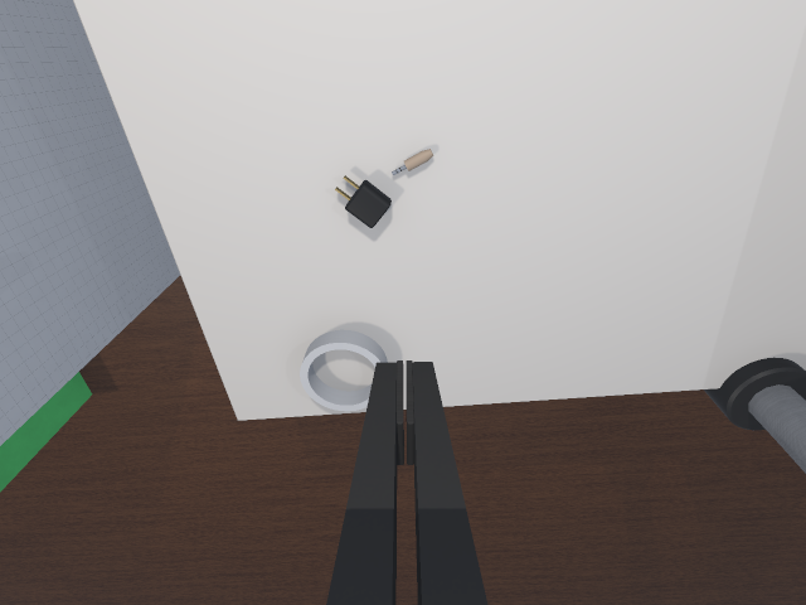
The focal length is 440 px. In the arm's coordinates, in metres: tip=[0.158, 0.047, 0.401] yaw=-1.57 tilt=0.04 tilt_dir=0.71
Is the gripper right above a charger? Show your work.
Charger: pixel (367, 202)
Spot straight below the gripper: (411, 153)
Gap right in the image ≈ -0.039 m
Gap up in the image ≈ -0.037 m
Image right, in the arm's axes = (cos(yaw), sin(yaw)) = (cos(-1.57), sin(-1.57)) = (0.001, -1.000)
Image up, in the arm's axes = (-sin(yaw), cos(yaw)) = (1.000, 0.001)
Move = gap right · image right + gap up · image up = -0.039 · (0.001, -1.000) + (-0.037) · (1.000, 0.001) = (-0.037, 0.039) m
Target = tip + move = (0.158, 0.047) + (-0.037, 0.039) = (0.121, 0.086) m
Distance to move = √((-0.037)² + 0.039²) = 0.054 m
Lined up (within 0.02 m)? 0.054 ≥ 0.02, so no
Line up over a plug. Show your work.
Plug: pixel (414, 161)
Spot straight below the gripper: (411, 153)
Gap right in the image ≈ 0.003 m
Gap up in the image ≈ -0.005 m
Image right, in the arm's axes = (cos(yaw), sin(yaw)) = (cos(-1.57), sin(-1.57)) = (0.001, -1.000)
Image up, in the arm's axes = (-sin(yaw), cos(yaw)) = (1.000, 0.001)
Move = gap right · image right + gap up · image up = 0.003 · (0.001, -1.000) + (-0.005) · (1.000, 0.001) = (-0.005, -0.003) m
Target = tip + move = (0.158, 0.047) + (-0.005, -0.003) = (0.153, 0.044) m
Distance to move = √((-0.005)² + (-0.003)²) = 0.006 m
Lined up before moving (within 0.02 m)? 0.006 < 0.02, so yes
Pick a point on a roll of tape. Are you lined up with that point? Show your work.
Roll of tape: pixel (329, 392)
Spot straight below the gripper: (411, 153)
Gap right in the image ≈ -0.093 m
Gap up in the image ≈ -0.260 m
Image right, in the arm's axes = (cos(yaw), sin(yaw)) = (cos(-1.57), sin(-1.57)) = (0.001, -1.000)
Image up, in the arm's axes = (-sin(yaw), cos(yaw)) = (1.000, 0.001)
Move = gap right · image right + gap up · image up = -0.093 · (0.001, -1.000) + (-0.260) · (1.000, 0.001) = (-0.260, 0.093) m
Target = tip + move = (0.158, 0.047) + (-0.260, 0.093) = (-0.102, 0.140) m
Distance to move = √((-0.260)² + 0.093²) = 0.276 m
Lined up (within 0.02 m)? 0.276 ≥ 0.02, so no
